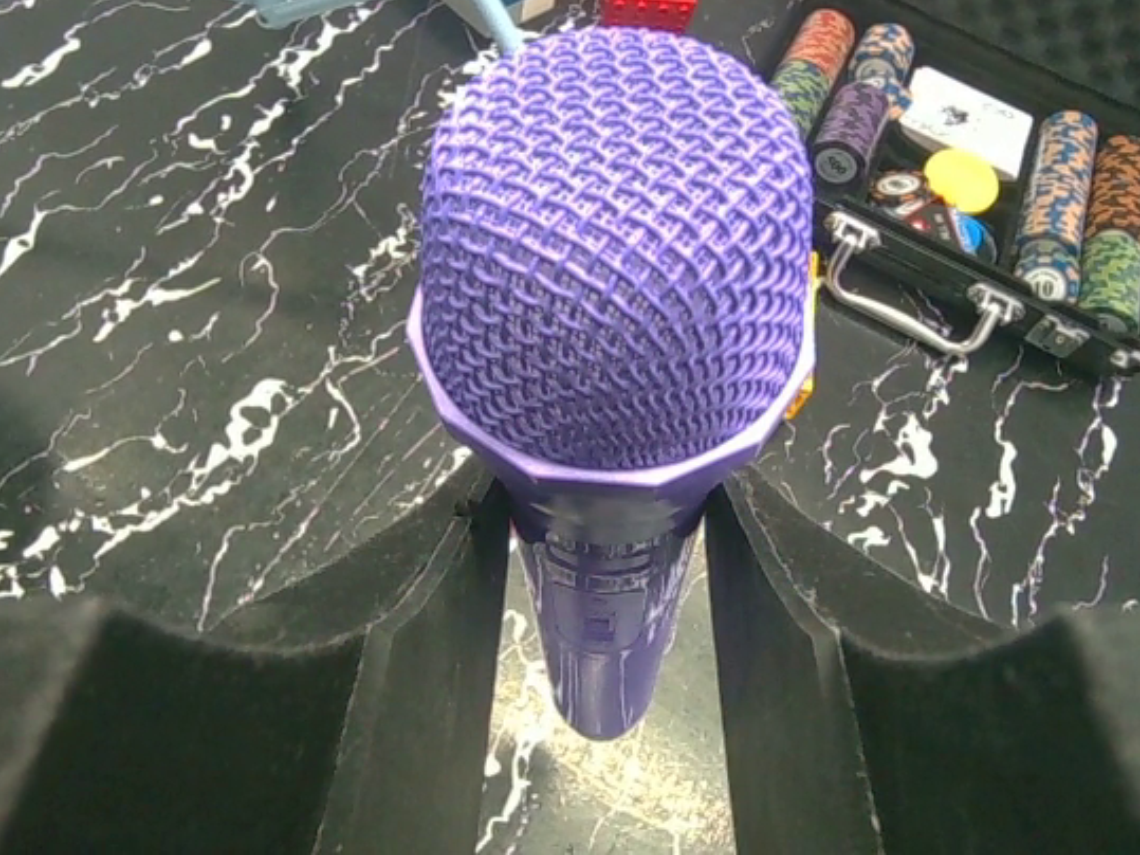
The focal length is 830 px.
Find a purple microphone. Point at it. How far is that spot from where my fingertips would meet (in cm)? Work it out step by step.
Where the fingertips would meet: at (610, 466), depth ≈ 14.9 cm
Purple microphone: at (614, 240), depth ≈ 7.4 cm
Forward = object depth - fingertip depth = 7.4 - 14.9 = -7.5 cm
Right of the fingertips ≈ 0.1 cm
Down from the fingertips ≈ -3.0 cm
Total distance = √(forward² + right² + down²) = √((-7.5)² + 0.1² + (-3.0)²) = 8.1 cm
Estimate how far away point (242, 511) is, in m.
0.375
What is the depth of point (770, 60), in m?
0.573
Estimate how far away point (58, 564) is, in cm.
34.8
